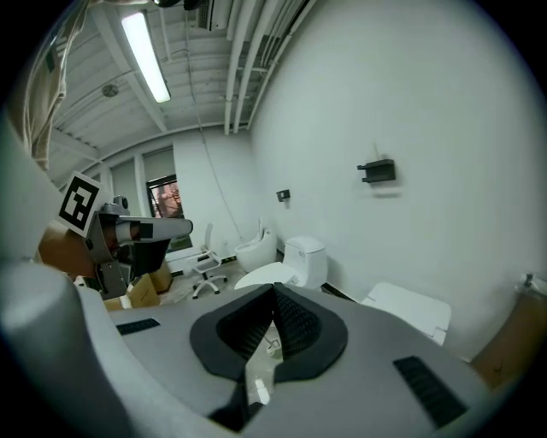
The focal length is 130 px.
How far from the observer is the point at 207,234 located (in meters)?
1.665

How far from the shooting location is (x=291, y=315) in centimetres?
7.8

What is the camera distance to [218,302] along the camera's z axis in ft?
0.232

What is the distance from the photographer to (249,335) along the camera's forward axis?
0.235 feet

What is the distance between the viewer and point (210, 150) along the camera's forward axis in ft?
7.090

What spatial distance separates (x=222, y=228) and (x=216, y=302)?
2.470 m

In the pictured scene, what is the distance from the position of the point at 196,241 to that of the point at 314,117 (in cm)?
252.2

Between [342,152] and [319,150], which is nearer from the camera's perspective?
[342,152]

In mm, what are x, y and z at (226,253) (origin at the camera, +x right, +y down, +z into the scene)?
(-932, 627, 2404)

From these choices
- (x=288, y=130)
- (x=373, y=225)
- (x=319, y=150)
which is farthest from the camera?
(x=288, y=130)

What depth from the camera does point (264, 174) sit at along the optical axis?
2140 millimetres

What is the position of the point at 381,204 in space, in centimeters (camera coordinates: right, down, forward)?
(59.0, -9.6, 58.8)

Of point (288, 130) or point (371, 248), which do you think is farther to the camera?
point (288, 130)

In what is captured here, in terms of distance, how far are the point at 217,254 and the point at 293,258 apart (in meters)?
1.829

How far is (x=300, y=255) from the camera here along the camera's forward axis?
3.168 feet

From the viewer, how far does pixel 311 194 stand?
115.2 centimetres

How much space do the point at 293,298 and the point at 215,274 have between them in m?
2.297
